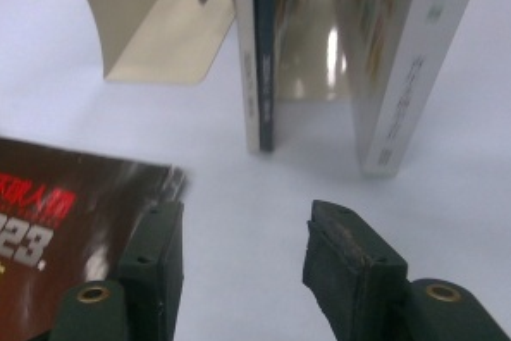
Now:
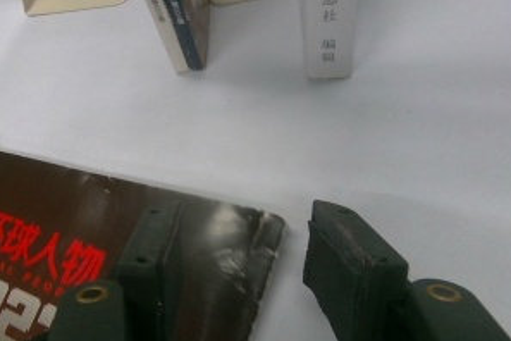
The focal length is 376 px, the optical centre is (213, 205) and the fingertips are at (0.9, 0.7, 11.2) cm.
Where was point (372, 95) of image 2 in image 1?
[416, 192]
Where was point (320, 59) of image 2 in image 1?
[377, 160]
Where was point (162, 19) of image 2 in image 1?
[252, 114]
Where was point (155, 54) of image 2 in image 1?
[229, 134]
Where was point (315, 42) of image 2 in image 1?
[376, 148]
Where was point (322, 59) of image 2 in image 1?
[379, 161]
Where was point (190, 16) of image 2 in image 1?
[272, 113]
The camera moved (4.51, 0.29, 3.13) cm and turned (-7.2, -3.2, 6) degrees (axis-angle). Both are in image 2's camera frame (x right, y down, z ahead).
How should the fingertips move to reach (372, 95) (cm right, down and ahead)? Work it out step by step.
Same point in image 1: (416, 192)
Lens distortion: small
With the camera's turn undone = (416, 192) rotated by (7.2, 3.2, -6) degrees = (442, 120)
Shift in x = 442 − 372 = 70 px
Pixels from centre = 442 − 213 = 229 px
Depth = (focal length × move right − pixels from centre × move ahead) ÷ shift = (376 × 4.51 − 229 × 3.13) ÷ 70 = (1695.76 − 716.77) ÷ 70 = 978.99 ÷ 70 = 14.0 cm
Right of the camera = (x − centre x) × depth ÷ focal length = (372 − 213) × 14.0 ÷ 376 = 5.9 cm
Down from the camera = (y − centre y) × depth ÷ focal length = (95 − 205) × 14.0 ÷ 376 = -4.1 cm
Offset = (right, down, depth) − fingertips = (5.9, -4.1, 14.0) − (0.9, 0.7, 11.2) = (5.0, -4.8, 2.8) cm
Is that point where the fingertips would close? no
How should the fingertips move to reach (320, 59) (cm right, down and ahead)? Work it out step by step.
Same point in image 1: (377, 160)
Lens distortion: small
With the camera's turn undone = (377, 160) rotated by (7.2, 3.2, -6) degrees = (399, 90)
Shift in x = 399 − 320 = 79 px
Pixels from centre = 399 − 213 = 186 px
Depth = (focal length × move right − pixels from centre × move ahead) ÷ shift = (376 × 4.51 − 186 × 3.13) ÷ 79 = (1695.76 − 582.18) ÷ 79 = 1113.58 ÷ 79 = 14.1 cm
Right of the camera = (x − centre x) × depth ÷ focal length = (320 − 213) × 14.1 ÷ 376 = 4.0 cm
Down from the camera = (y − centre y) × depth ÷ focal length = (59 − 205) × 14.1 ÷ 376 = -5.5 cm
Offset = (right, down, depth) − fingertips = (4.0, -5.5, 14.1) − (0.9, 0.7, 11.2) = (3.1, -6.2, 2.9) cm
Is that point where the fingertips would close? no
